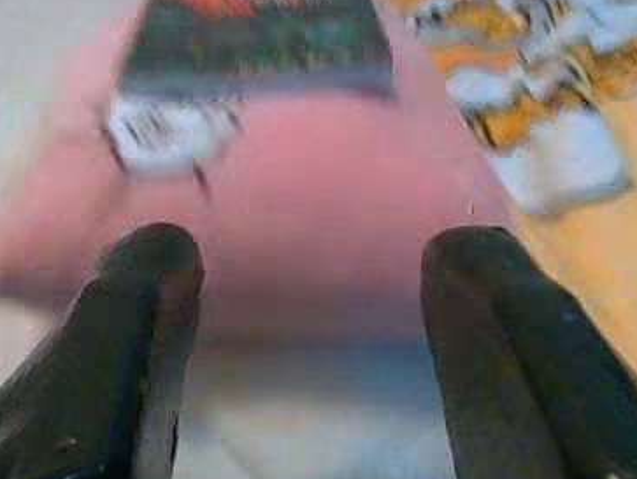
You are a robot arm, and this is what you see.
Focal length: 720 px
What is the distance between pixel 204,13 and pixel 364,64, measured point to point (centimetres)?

11.6cm

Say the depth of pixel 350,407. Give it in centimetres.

36.2cm

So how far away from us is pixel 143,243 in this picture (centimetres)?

9.2cm

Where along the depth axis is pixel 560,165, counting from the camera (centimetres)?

47.4cm

